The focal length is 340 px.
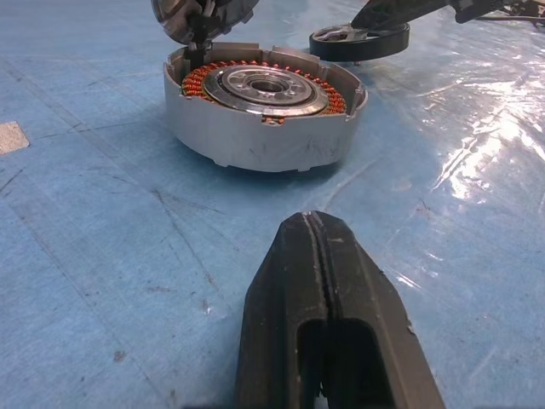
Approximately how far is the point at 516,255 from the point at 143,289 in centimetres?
14.2

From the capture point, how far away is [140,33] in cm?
27.3

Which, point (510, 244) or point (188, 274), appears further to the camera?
point (510, 244)

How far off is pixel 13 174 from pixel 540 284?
0.20 metres

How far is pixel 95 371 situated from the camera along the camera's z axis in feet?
0.26

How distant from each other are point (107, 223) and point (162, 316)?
1.68 inches

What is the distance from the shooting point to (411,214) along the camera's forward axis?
0.14 m

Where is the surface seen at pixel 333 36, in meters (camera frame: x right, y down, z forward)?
(0.050, -0.140, 0.275)

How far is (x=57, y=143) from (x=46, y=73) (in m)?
0.08

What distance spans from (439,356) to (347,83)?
13.1 cm

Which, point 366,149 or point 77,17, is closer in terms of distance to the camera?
point 366,149

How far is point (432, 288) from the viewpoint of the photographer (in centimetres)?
11.5

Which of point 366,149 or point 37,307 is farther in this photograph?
point 366,149

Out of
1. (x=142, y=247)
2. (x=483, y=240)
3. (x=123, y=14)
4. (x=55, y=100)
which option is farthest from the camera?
(x=123, y=14)

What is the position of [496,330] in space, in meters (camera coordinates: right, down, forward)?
(0.072, 0.040, 0.106)

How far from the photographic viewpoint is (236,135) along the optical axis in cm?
12.7

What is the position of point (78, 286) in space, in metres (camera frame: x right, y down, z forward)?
(-0.056, 0.024, 0.097)

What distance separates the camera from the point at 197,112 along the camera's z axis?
0.13m

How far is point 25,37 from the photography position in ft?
0.76

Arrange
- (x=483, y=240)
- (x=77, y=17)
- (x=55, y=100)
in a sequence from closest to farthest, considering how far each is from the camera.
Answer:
1. (x=483, y=240)
2. (x=55, y=100)
3. (x=77, y=17)

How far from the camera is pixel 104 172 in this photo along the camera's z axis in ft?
0.45

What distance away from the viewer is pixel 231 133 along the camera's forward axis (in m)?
0.13

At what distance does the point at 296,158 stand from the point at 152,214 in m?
0.06
